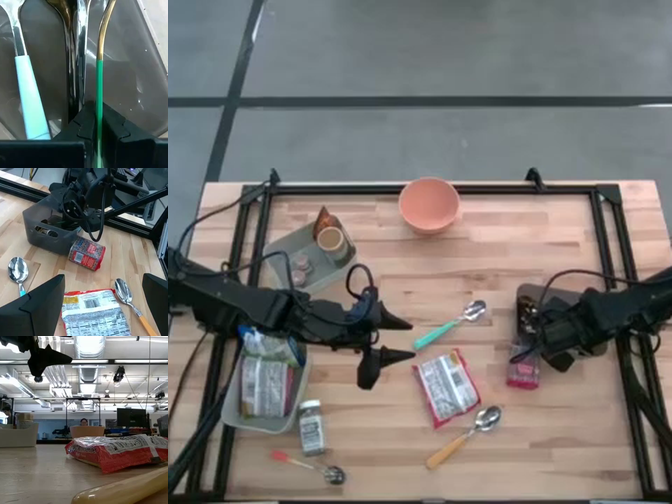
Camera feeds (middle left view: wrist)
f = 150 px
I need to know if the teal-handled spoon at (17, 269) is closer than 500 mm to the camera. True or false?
true
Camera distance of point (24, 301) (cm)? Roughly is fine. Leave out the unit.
7
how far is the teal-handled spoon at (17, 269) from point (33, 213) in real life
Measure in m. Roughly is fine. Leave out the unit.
0.14
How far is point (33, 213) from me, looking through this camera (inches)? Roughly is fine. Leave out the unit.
15
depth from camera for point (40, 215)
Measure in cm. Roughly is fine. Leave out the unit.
40
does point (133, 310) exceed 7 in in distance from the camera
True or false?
true
